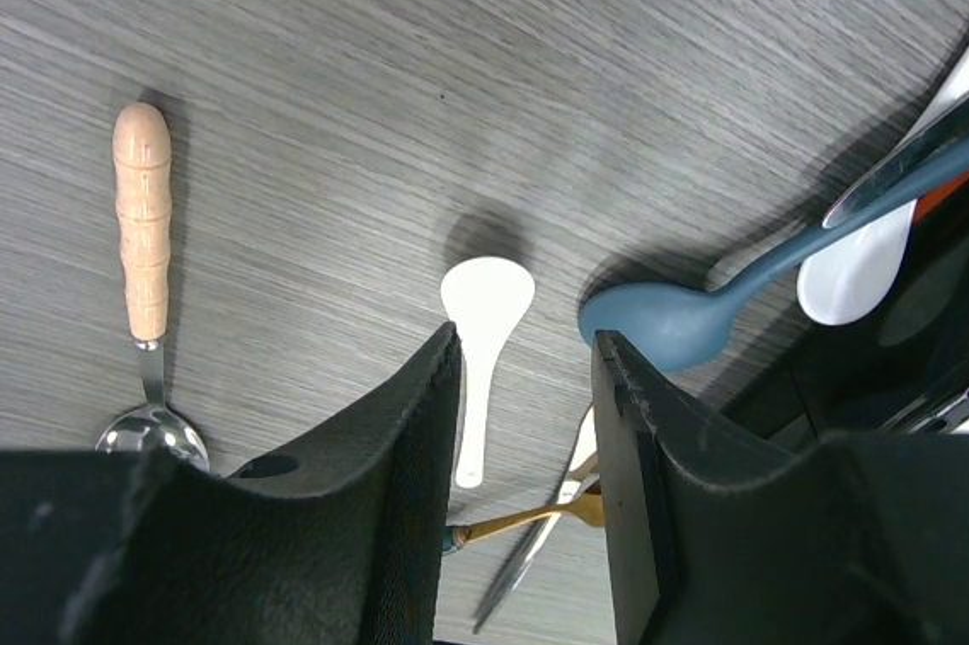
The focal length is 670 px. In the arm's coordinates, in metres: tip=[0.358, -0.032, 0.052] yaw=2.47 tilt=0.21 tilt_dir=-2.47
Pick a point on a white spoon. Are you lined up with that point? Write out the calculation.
White spoon: pixel (486, 291)
Where the gripper would land: (525, 232)
Error right in the image ≈ -0.011 m
Error up in the image ≈ -0.007 m
Image right, in the arm's axes = (cos(yaw), sin(yaw)) = (cos(2.47), sin(2.47)) = (-0.783, 0.622)
Image up, in the arm's axes = (-sin(yaw), cos(yaw)) = (-0.622, -0.783)
Move = error right × image right + error up × image up = -0.011 × (-0.783, 0.622) + (-0.007) × (-0.622, -0.783) = (0.013, -0.001) m
Target = tip + move = (0.358, -0.032) + (0.013, -0.001) = (0.371, -0.033) m
Distance to move = √(0.013² + (-0.001)²) = 0.013 m
Lined up (within 0.02 m)? 0.013 < 0.02, so yes
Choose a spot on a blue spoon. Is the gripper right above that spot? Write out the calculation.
Blue spoon: pixel (678, 325)
Where the gripper would land: (525, 232)
Error right in the image ≈ 0.041 m
Error up in the image ≈ -0.021 m
Image right, in the arm's axes = (cos(yaw), sin(yaw)) = (cos(2.47), sin(2.47)) = (-0.783, 0.622)
Image up, in the arm's axes = (-sin(yaw), cos(yaw)) = (-0.622, -0.783)
Move = error right × image right + error up × image up = 0.041 × (-0.783, 0.622) + (-0.021) × (-0.622, -0.783) = (-0.019, 0.042) m
Target = tip + move = (0.358, -0.032) + (-0.019, 0.042) = (0.339, 0.010) m
Distance to move = √((-0.019)² + 0.042²) = 0.046 m
Lined up (within 0.02 m)? 0.046 ≥ 0.02, so no
